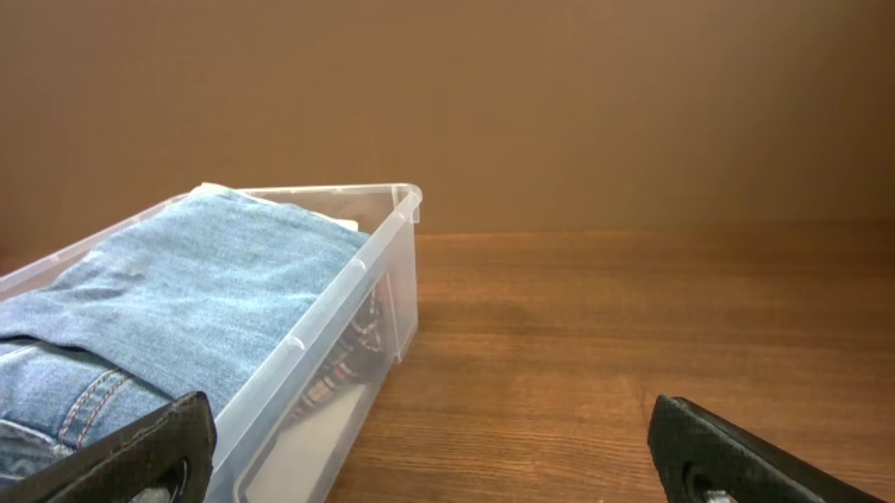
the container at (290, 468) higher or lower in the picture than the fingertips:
lower
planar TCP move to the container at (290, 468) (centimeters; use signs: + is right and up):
-9.2, -16.0
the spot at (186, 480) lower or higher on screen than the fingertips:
lower
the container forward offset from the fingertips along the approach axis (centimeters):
11.8
